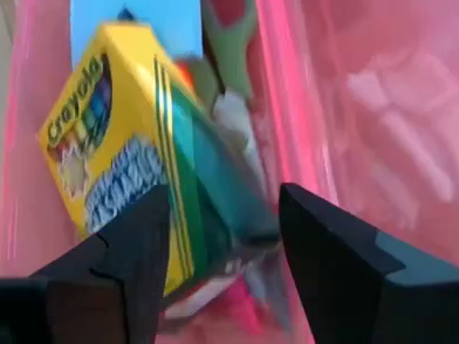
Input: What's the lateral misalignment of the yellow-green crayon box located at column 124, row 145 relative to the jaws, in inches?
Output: left 1.4
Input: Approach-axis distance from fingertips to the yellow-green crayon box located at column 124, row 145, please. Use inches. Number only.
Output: 1.1
